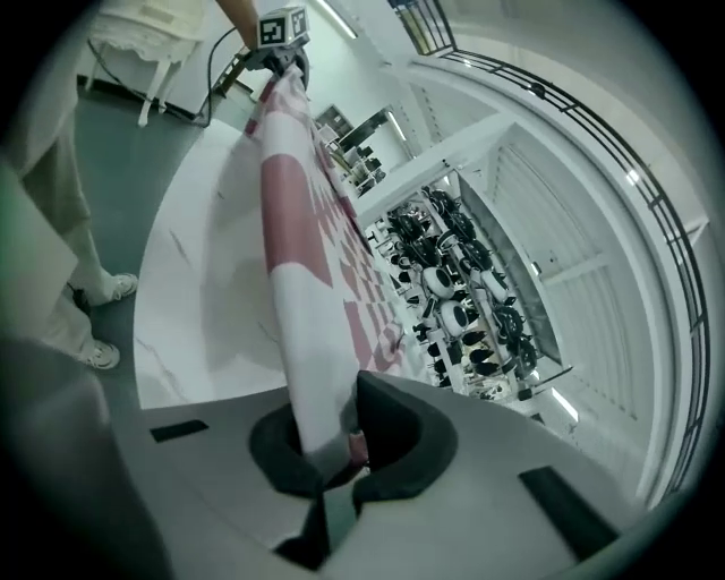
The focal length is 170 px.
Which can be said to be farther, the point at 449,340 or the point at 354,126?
the point at 354,126

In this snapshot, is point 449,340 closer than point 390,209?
Yes

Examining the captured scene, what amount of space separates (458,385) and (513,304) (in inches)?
42.04

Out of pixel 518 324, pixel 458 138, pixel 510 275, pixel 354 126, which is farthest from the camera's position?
pixel 354 126

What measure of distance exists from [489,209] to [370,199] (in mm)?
1087

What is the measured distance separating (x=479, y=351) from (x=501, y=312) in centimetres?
71.1

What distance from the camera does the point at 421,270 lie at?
4.568 ft

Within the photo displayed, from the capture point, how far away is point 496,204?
267.5cm

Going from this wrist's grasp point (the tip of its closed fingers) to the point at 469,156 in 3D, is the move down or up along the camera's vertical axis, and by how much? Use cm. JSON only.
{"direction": "up", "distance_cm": 129.0}

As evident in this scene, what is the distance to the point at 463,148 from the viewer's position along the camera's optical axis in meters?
1.16

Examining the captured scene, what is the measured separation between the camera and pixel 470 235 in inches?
51.65

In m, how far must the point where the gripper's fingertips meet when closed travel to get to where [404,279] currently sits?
2.03

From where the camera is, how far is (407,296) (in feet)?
4.37

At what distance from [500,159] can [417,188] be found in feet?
6.11

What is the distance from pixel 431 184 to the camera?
1428 mm

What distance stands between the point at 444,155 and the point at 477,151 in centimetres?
37.5

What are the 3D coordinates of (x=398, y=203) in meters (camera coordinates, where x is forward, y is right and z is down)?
(1.586, 0.383, -0.829)

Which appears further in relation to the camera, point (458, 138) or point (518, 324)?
point (458, 138)

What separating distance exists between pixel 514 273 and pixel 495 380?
1082 millimetres

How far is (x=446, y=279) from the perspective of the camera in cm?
139.6

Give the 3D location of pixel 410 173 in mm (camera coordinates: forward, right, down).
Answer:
(1402, 476, -1053)

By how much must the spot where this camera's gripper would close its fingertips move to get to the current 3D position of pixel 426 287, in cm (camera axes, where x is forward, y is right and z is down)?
(123.7, 55.1, -5.3)

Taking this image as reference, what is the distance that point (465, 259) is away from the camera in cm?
115.3

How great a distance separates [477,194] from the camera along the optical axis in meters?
1.19

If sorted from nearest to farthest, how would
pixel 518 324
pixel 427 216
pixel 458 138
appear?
1. pixel 518 324
2. pixel 458 138
3. pixel 427 216

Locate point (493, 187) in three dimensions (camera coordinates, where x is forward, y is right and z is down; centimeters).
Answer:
(242.2, 244.6, -182.2)
